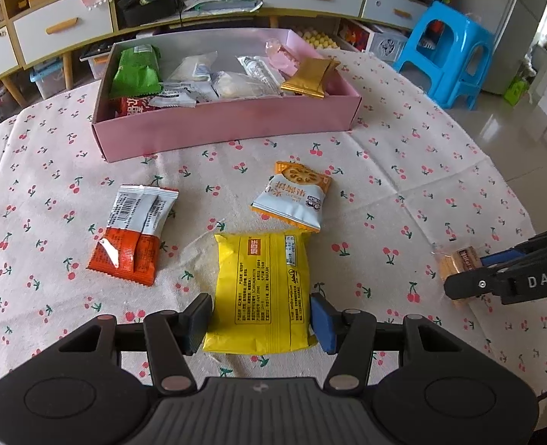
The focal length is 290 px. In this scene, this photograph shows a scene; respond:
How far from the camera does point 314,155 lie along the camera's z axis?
26.0 cm

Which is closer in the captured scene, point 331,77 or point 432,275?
point 432,275

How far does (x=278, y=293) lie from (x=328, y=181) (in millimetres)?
126

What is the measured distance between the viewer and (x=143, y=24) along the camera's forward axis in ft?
2.418

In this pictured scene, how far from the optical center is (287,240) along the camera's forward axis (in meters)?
0.165

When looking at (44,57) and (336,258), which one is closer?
(336,258)

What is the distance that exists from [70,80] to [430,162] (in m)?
1.187

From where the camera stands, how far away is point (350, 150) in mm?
271

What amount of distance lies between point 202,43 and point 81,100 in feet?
0.578

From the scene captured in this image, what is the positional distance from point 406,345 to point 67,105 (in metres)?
0.397

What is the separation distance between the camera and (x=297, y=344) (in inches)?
5.10

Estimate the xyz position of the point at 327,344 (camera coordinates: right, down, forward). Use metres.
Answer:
(0.021, 0.046, 0.100)

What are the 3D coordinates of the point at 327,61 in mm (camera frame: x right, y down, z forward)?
(61, -178, 275)

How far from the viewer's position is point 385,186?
0.821 feet

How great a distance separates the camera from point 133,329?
86 millimetres

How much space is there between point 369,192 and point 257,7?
0.965 meters

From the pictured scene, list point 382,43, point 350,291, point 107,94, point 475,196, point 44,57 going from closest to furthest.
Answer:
point 350,291, point 107,94, point 475,196, point 44,57, point 382,43

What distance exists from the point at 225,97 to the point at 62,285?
0.209 m

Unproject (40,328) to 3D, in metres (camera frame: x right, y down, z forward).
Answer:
(-0.160, 0.071, 0.136)

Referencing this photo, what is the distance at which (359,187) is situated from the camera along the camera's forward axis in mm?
245

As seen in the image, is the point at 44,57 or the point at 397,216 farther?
the point at 44,57

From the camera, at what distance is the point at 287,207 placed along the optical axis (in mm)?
197

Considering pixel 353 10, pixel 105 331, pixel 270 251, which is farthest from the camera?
pixel 353 10
